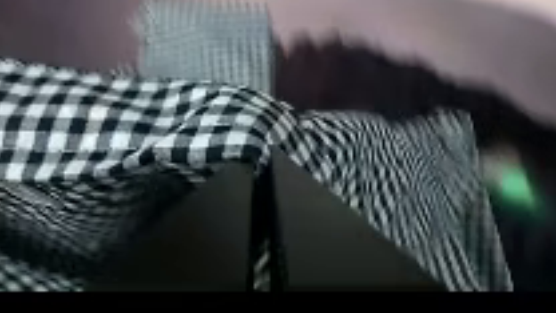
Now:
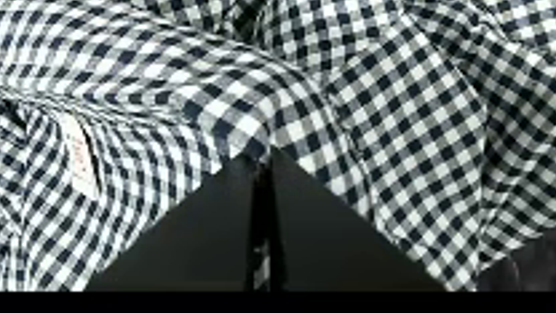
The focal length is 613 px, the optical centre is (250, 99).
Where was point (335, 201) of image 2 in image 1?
on the gripper
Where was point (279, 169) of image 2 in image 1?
on the gripper
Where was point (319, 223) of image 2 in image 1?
on the gripper
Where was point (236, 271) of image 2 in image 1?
on the gripper
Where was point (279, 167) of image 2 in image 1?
on the gripper
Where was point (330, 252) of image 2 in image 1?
on the gripper
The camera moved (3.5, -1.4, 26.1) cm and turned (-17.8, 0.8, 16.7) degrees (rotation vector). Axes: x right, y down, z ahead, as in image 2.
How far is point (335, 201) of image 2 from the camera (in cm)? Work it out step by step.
Match in image 1: it moves with the camera, so can't triangulate
Depth by eye ≈ 11.5 cm
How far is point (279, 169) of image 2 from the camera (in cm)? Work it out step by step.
Match in image 1: it moves with the camera, so can't triangulate
Depth by eye ≈ 13.5 cm
